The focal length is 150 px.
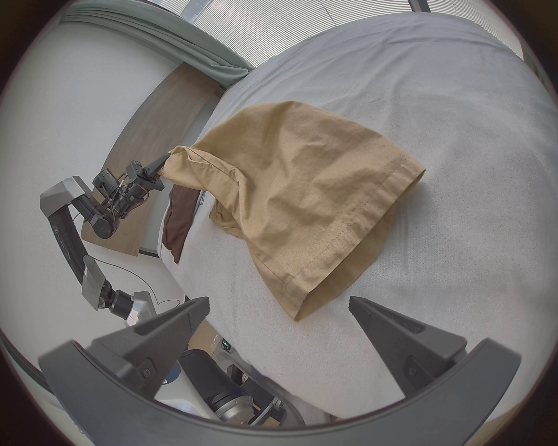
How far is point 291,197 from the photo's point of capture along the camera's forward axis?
15.2 centimetres

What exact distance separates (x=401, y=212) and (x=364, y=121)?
0.501 ft

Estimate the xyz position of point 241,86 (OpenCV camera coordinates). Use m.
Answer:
(-0.242, -0.887, 0.752)

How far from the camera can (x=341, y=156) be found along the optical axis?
0.142 m

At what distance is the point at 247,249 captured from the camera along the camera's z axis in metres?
0.263

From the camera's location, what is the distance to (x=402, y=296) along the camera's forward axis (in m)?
0.108

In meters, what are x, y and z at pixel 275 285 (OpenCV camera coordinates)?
(-0.004, 0.064, 0.147)

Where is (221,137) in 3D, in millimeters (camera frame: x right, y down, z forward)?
(-105, -160, 247)

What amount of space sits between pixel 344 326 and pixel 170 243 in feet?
2.124

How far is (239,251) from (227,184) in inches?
4.91

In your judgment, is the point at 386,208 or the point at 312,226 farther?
the point at 312,226

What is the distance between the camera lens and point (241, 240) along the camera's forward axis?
28.0 cm

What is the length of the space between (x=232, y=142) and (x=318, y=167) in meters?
0.177

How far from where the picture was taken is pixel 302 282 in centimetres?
13.1

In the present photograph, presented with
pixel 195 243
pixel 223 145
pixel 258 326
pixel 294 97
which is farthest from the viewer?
pixel 195 243

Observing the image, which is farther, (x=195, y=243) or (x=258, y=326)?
(x=195, y=243)

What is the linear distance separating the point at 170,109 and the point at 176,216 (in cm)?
89.7

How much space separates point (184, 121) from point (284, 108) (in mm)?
1122

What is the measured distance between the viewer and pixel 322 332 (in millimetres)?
146

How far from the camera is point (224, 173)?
0.257 metres

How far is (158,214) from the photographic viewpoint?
0.815 m

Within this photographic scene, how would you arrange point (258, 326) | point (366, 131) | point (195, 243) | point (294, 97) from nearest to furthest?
point (366, 131), point (258, 326), point (294, 97), point (195, 243)

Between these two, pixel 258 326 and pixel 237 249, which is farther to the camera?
pixel 237 249
